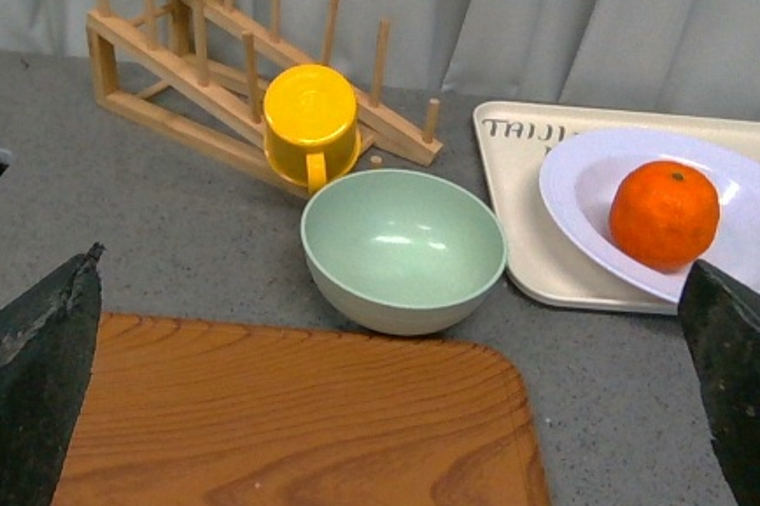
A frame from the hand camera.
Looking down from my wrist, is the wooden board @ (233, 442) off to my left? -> yes
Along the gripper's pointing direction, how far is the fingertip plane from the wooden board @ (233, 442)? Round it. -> Looks like 18 centimeters.
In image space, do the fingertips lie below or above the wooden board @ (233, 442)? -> In the image, the fingertips are above the wooden board @ (233, 442).
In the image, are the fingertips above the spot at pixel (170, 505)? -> Yes.
